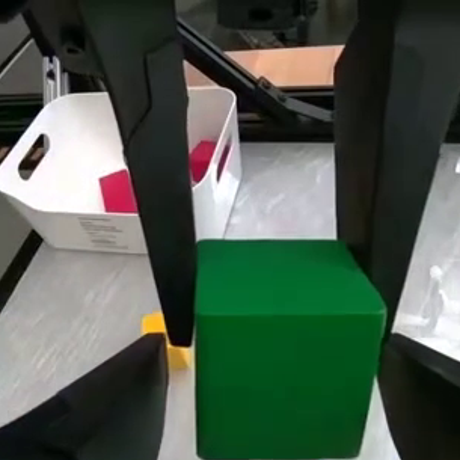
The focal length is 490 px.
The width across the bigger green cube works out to 1.1 inches.
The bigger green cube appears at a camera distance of 3.0 inches.
